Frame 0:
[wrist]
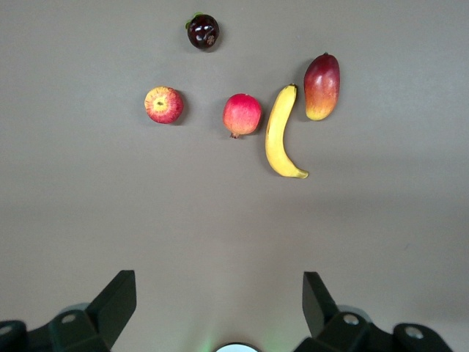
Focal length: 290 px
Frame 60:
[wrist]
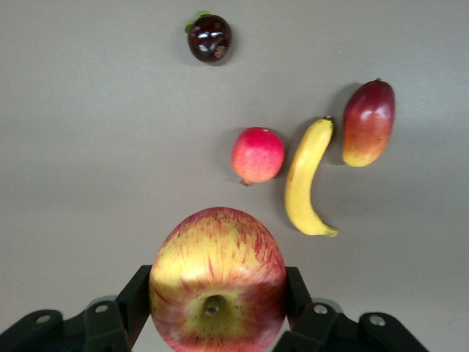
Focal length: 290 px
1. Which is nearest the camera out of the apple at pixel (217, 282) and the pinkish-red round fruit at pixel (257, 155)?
The apple is nearer the lens.
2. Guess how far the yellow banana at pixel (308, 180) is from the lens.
It's about 16.7 inches away.
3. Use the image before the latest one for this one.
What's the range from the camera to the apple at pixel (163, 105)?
I'd estimate 21.3 inches.
